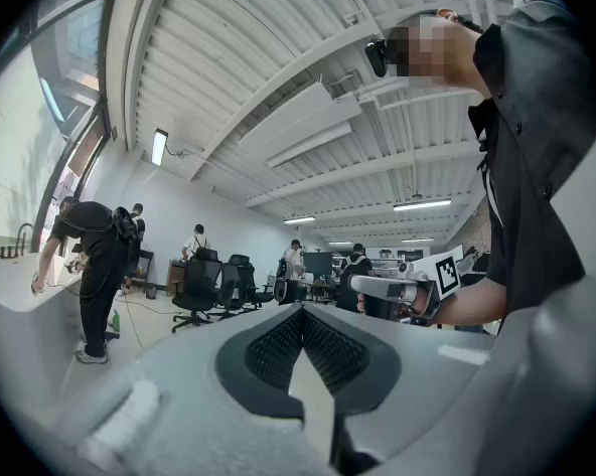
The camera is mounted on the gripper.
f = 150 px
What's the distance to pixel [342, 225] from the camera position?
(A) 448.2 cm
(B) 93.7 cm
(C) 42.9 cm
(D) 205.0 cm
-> A
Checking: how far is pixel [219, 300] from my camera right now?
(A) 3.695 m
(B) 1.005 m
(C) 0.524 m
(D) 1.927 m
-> D
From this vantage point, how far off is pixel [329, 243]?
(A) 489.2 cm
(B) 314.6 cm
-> A
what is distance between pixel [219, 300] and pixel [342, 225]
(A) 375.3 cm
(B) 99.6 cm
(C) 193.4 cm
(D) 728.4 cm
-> A
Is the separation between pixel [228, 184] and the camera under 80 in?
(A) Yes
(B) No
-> B
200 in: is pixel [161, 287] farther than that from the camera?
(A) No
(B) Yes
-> A
